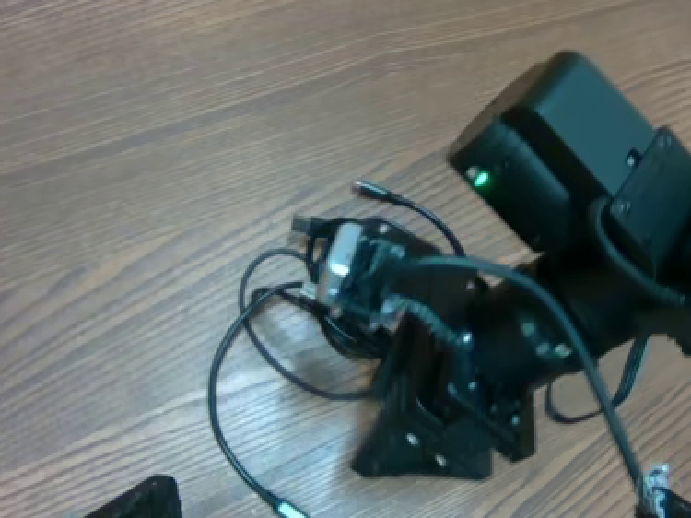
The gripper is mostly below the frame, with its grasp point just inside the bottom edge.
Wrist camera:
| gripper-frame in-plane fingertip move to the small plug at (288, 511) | 8.9 cm left / 24.0 cm down. |
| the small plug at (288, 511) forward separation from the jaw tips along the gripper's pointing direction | 23.6 cm. |
